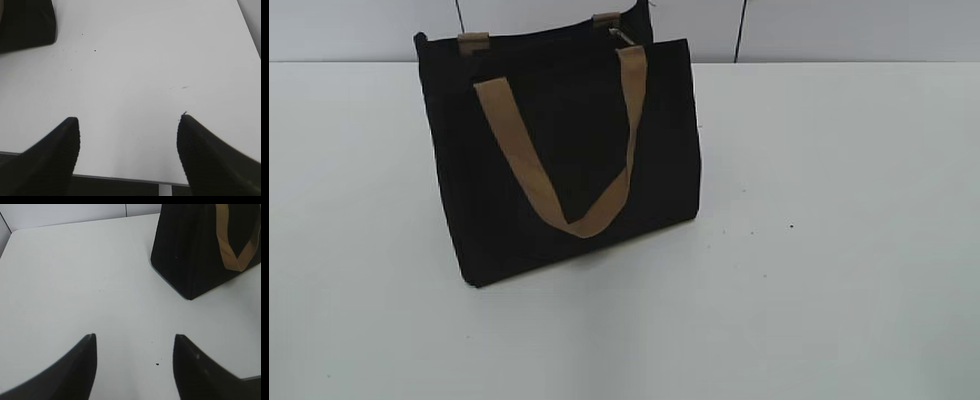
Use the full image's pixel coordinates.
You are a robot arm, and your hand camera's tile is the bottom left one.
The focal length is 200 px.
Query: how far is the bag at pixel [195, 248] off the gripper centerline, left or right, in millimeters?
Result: 107 right
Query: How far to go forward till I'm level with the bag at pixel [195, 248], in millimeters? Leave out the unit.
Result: 251
